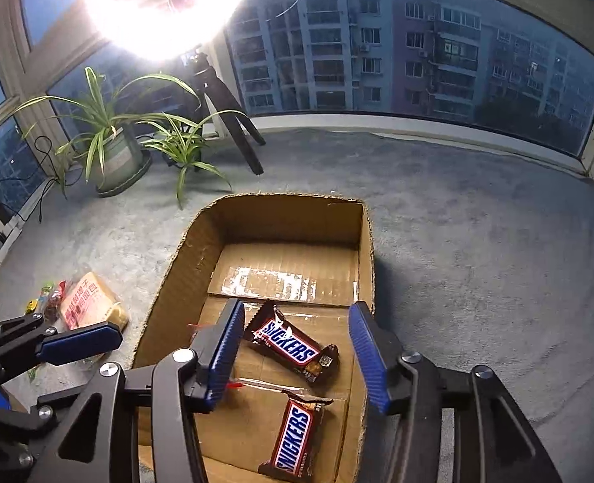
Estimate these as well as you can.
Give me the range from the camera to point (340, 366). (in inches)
around 7.9 inches
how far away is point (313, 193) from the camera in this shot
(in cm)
around 34.9 centimeters
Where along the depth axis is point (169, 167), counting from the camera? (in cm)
around 45.8 centimeters
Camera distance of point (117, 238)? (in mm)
around 349 millimeters
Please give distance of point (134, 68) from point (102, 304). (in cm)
around 51.5 centimeters
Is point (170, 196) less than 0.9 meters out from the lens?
yep
